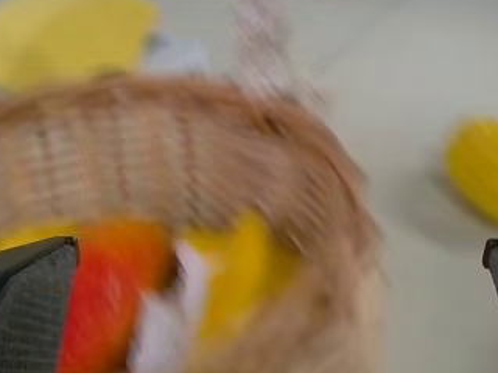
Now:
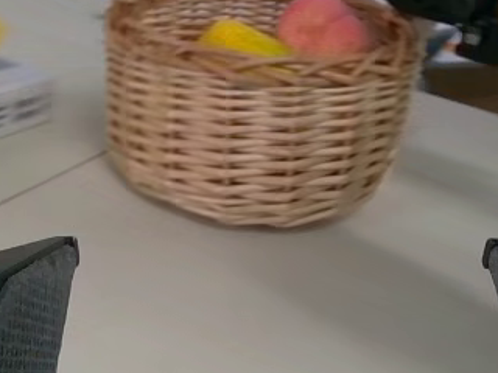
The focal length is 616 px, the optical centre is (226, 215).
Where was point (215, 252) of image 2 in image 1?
[405, 210]
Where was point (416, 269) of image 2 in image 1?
out of view
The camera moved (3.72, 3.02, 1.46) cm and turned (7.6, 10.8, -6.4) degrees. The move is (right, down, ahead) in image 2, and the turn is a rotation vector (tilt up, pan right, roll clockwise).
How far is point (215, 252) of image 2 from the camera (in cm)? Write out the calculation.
Match in image 1: (405, 210)
Lens distortion: small
Corrected for the turn = (405, 210) rotated by (-7.6, -10.8, 6.4) degrees = (280, 304)
Disparity in x = 280 − 215 = 65 px
Pixels from centre = 280 − 226 = 54 px
Depth = (focal length × move right − pixels from centre × move ahead) ÷ disparity = (616 × 3.72 − 54 × 1.46) ÷ 65 = (2291.52 − 78.84) ÷ 65 = 2212.68 ÷ 65 = 34.0 cm
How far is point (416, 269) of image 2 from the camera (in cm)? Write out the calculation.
Match in image 1: out of view, so can't triangulate
Depth by eye ≈ 34.8 cm
